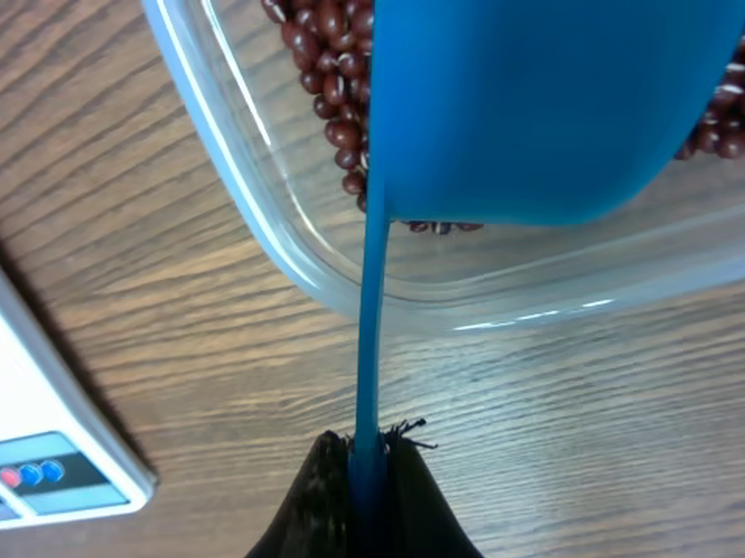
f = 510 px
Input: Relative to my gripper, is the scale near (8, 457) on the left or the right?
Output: left
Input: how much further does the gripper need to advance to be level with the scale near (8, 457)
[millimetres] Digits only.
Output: 108
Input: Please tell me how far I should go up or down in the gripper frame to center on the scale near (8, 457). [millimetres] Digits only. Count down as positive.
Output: 106
